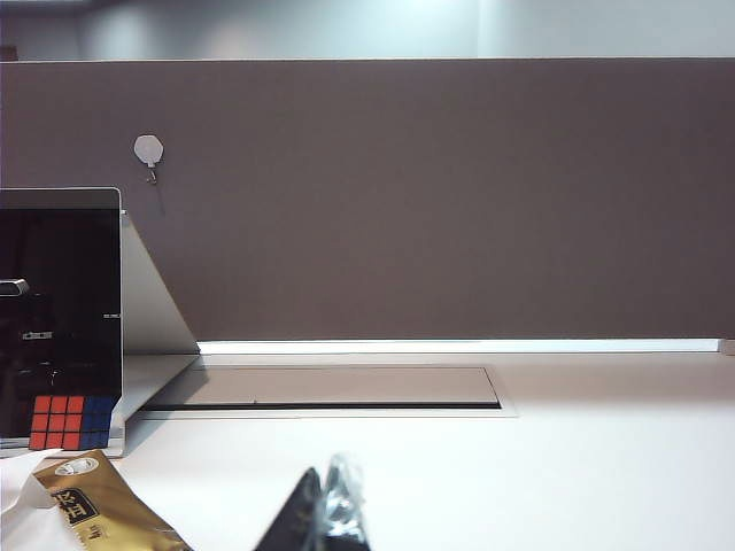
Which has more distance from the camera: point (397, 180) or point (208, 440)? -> Point (397, 180)
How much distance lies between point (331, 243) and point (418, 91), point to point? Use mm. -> 195 mm
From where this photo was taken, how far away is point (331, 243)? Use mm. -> 612 mm
